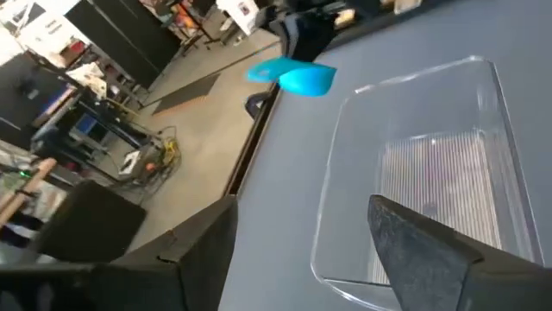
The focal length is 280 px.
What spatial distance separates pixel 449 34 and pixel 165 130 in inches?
139.30

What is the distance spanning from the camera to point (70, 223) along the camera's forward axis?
6.515 ft

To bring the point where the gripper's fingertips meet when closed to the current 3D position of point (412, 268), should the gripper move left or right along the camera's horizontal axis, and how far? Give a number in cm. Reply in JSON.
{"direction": "right", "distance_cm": 2.7}

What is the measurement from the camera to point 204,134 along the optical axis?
111.37 inches

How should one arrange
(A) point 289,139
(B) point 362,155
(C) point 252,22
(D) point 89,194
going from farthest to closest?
(C) point 252,22, (D) point 89,194, (A) point 289,139, (B) point 362,155

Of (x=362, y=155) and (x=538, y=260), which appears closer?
(x=538, y=260)

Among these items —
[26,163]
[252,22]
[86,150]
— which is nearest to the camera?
[26,163]

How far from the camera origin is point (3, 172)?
2.238 metres

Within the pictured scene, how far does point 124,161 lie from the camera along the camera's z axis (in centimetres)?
300.4

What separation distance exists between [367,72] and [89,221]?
230.6cm

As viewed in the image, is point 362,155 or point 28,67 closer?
point 362,155

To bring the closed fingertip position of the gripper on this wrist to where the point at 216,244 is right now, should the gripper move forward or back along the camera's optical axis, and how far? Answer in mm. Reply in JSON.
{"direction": "back", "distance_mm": 29}

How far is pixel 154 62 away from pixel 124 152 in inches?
83.76

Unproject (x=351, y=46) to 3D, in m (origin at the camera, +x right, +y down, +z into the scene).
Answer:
(0.161, -0.246, 0.612)

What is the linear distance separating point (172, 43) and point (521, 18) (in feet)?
17.561

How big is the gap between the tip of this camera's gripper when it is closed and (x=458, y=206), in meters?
0.265

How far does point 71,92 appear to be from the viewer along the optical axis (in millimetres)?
2727

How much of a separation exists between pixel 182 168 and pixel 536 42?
8.599 ft

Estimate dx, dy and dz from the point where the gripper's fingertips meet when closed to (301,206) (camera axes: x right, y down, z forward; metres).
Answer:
(0.025, 0.054, 0.315)

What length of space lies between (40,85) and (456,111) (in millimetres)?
3409

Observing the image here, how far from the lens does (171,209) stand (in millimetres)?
2328

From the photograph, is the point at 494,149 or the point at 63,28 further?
the point at 63,28

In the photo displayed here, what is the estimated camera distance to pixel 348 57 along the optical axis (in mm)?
592

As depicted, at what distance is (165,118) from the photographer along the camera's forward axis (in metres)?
3.818

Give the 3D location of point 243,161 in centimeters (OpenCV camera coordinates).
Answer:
(-7.0, 0.7, 56.5)

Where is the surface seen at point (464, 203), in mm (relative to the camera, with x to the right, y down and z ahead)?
(199, 48, 296)

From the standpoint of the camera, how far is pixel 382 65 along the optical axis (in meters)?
0.513
